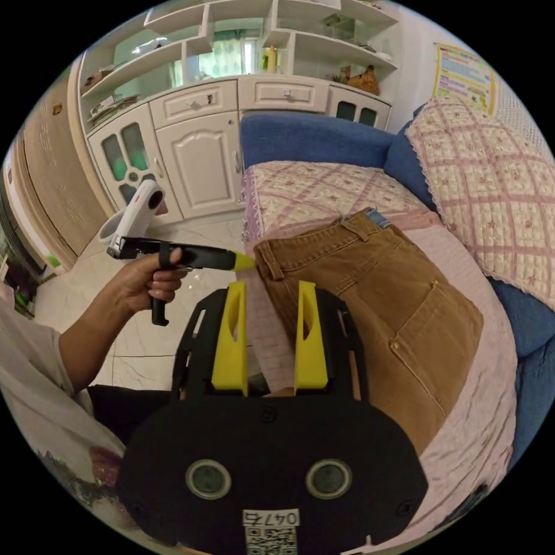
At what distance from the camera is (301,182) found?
849 millimetres

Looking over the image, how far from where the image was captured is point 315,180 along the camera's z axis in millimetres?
880

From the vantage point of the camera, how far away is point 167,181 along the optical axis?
1466 millimetres

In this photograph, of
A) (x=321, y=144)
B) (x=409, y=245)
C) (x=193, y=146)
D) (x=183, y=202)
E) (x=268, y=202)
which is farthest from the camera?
(x=183, y=202)

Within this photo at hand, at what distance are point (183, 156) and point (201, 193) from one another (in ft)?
1.59

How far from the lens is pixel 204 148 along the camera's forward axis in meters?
1.33

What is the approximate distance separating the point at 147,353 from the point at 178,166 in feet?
5.82

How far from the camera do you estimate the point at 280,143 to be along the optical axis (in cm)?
94.1

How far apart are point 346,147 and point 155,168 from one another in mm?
1807

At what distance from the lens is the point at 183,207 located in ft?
5.86

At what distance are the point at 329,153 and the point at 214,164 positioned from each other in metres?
1.16

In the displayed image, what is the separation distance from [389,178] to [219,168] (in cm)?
161.1

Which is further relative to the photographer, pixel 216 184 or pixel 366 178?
pixel 216 184

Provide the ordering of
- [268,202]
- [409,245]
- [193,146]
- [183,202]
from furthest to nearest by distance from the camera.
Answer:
[183,202]
[193,146]
[268,202]
[409,245]

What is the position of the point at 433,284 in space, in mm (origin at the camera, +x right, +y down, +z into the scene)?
(427, 11, 347)

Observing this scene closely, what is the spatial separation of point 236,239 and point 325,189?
1227 millimetres

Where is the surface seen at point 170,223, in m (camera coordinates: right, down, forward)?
(-1.379, -0.704, 1.896)

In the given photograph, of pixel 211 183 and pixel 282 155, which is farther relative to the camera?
pixel 211 183

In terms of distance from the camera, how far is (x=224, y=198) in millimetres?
1844

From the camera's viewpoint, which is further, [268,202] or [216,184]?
[216,184]

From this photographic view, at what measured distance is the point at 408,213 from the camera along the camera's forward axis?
0.71m

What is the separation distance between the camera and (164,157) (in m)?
1.26

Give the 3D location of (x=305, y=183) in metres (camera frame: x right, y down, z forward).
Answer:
(0.148, -0.517, 0.846)
